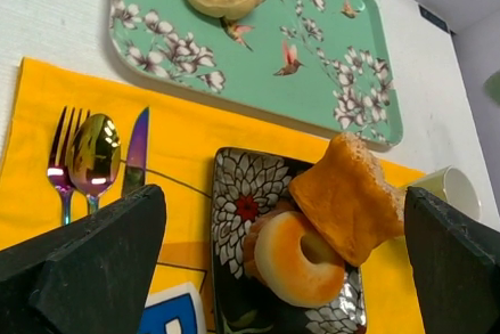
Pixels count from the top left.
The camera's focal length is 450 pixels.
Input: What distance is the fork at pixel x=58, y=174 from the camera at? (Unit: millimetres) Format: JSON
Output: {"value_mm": 355}
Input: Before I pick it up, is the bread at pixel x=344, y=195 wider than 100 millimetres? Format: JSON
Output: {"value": false}
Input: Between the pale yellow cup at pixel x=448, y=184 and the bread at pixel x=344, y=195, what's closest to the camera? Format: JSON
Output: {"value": "bread"}
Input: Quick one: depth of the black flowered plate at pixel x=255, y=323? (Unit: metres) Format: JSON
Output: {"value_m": 0.414}
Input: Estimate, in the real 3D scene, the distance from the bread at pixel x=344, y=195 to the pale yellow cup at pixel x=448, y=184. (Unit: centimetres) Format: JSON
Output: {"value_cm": 20.1}
